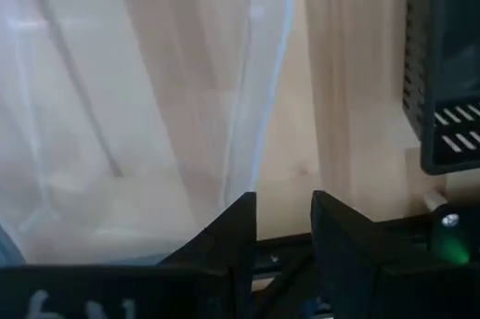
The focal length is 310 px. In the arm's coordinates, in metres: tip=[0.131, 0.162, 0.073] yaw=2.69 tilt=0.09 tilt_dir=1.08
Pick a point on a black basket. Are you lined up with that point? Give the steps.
Black basket: pixel (475, 100)
Going straight down, the gripper lands at: (270, 123)
Gap right in the image ≈ 0.123 m
Gap up in the image ≈ 0.015 m
Image right, in the arm's axes = (cos(yaw), sin(yaw)) = (cos(2.69), sin(2.69)) = (-0.900, 0.436)
Image up, in the arm's axes = (-sin(yaw), cos(yaw)) = (-0.436, -0.900)
Move = gap right × image right + gap up × image up = 0.123 × (-0.900, 0.436) + 0.015 × (-0.436, -0.900) = (-0.117, 0.040) m
New position = tip + move = (0.131, 0.162) + (-0.117, 0.040) = (0.014, 0.202) m
Distance to move = √((-0.117)² + 0.040²) = 0.124 m
Lined up (within 0.02 m)? 0.124 ≥ 0.02, so no
